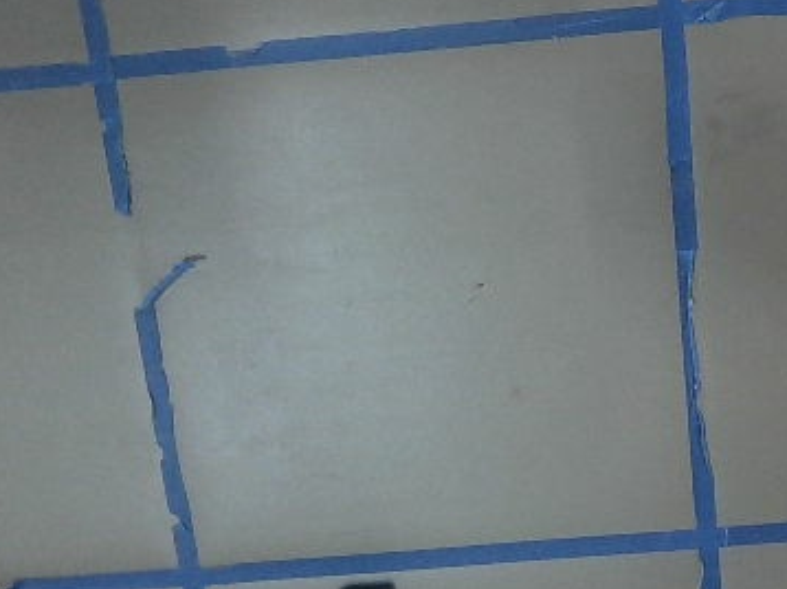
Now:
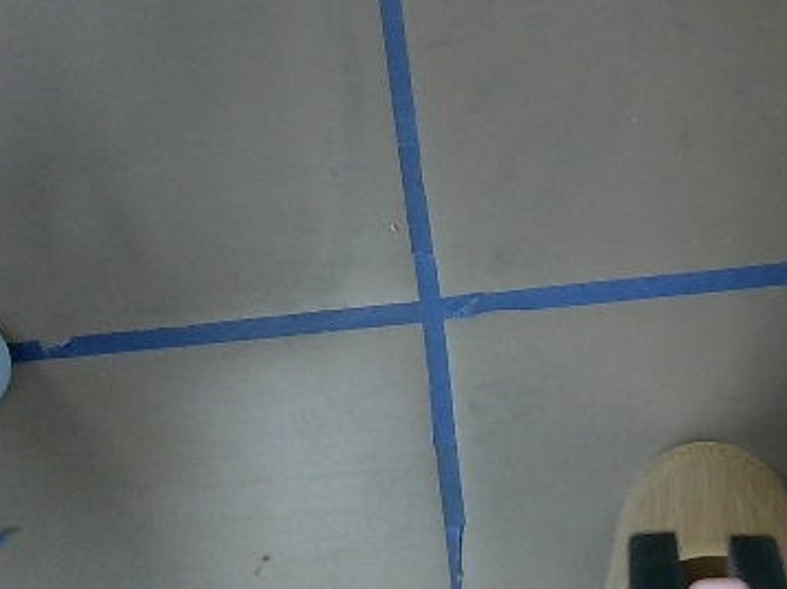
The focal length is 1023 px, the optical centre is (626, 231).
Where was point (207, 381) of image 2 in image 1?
[418, 91]
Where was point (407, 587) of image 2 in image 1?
[633, 314]
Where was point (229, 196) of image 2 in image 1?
out of view
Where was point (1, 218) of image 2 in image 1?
out of view
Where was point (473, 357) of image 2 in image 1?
[715, 66]
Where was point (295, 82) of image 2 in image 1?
out of view
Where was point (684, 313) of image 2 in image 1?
out of view
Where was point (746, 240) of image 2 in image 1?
out of view
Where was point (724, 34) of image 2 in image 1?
out of view
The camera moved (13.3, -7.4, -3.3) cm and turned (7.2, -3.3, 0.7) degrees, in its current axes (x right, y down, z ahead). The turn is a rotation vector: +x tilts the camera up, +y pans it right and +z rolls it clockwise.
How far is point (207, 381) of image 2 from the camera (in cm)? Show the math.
In image 1: (418, 91)
Lens distortion: small
With the camera's turn undone = (418, 91) rotated by (-7.2, 3.3, -0.7) degrees = (479, 223)
Disparity in x = 479 - 207 = 272 px
Pixels from centre = 479 - 626 = -147 px
Depth = (focal length * move right - pixels from centre * move ahead) / disparity = (1023 * 13.3 - (-147) * (-3.3)) / 272 = (13605.9 - 485.1) / 272 = 13120.8 / 272 = 48.2 cm
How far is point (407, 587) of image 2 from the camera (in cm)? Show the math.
In image 1: (633, 314)
Lens distortion: small
With the camera's turn undone = (633, 314) rotated by (-7.2, 3.3, -0.7) degrees = (695, 445)
Disparity in x = 695 - 407 = 288 px
Pixels from centre = 695 - 626 = 69 px
Depth = (focal length * move right - pixels from centre * move ahead) / disparity = (1023 * 13.3 - 69 * (-3.3)) / 288 = (13605.9 - (-227.7)) / 288 = 13833.6 / 288 = 48.0 cm
